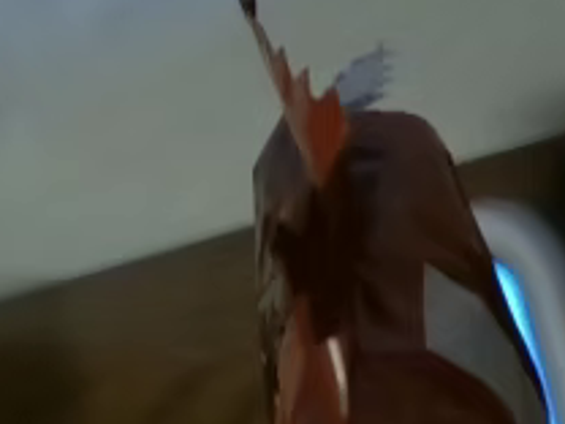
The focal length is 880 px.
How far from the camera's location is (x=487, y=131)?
0.961 ft

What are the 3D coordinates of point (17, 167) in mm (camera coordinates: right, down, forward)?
(-107, -18, 386)

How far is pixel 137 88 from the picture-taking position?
0.924 ft

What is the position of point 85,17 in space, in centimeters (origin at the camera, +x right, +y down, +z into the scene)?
(-4.9, -4.9, 23.6)

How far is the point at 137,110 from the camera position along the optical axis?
30.2 cm

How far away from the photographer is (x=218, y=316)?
453 mm

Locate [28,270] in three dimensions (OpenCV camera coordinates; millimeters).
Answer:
(-170, 41, 637)

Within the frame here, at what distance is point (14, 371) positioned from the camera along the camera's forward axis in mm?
678

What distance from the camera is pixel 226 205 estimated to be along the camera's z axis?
419 mm

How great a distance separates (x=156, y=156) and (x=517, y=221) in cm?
19.2

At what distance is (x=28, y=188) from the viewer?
420 millimetres

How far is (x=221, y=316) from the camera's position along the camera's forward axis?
451 millimetres

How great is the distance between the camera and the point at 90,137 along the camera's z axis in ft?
1.105
